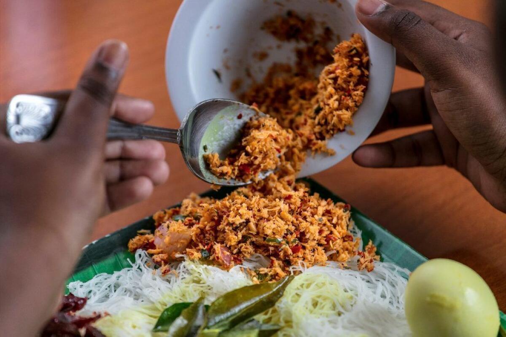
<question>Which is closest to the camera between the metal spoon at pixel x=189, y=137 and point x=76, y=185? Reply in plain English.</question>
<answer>Point x=76, y=185 is closer to the camera.</answer>
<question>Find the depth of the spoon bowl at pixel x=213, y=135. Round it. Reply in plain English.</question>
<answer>About 41 centimeters.</answer>
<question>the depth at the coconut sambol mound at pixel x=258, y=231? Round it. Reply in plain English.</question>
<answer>That's 39 centimeters.</answer>
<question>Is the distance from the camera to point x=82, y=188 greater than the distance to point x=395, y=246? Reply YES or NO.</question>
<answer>NO</answer>
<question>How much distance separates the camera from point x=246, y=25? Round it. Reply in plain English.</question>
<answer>The depth is 45 centimeters.</answer>
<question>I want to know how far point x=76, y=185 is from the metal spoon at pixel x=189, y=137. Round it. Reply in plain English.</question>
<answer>About 10 centimeters apart.</answer>
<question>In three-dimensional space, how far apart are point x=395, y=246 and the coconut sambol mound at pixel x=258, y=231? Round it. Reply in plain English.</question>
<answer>Around 8 centimeters, point to point.</answer>
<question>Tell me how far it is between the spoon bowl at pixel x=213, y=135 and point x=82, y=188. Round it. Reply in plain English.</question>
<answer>That's roughly 12 centimeters.</answer>
